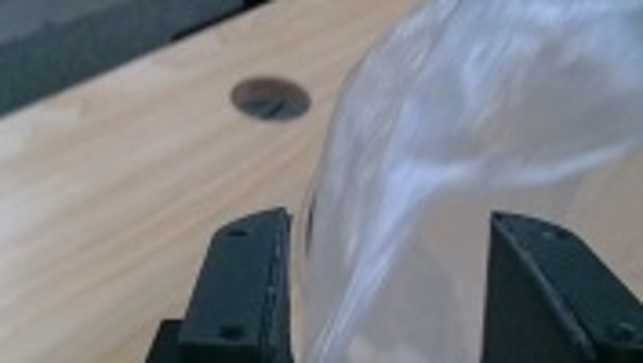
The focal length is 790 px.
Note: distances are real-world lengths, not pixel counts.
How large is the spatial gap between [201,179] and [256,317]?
0.34 metres

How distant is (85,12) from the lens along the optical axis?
1.86 meters

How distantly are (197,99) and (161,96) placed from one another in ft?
0.07

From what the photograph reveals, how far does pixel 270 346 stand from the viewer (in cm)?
7.7

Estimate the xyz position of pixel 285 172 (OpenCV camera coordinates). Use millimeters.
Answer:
(-20, -4, 431)

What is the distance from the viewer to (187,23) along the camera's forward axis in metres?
1.88

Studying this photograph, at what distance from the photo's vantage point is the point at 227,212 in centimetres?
40.1

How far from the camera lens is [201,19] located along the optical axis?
1.90 metres

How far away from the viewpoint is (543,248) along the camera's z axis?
9.4 cm

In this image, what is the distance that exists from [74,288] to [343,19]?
1.002 feet

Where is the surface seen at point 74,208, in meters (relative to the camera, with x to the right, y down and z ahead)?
(-0.122, 0.014, 0.390)

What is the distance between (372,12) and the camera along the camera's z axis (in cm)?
58.6

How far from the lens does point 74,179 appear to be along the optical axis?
407mm

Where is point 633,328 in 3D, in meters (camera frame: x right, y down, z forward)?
(0.030, 0.014, 0.074)

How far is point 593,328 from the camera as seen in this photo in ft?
0.24
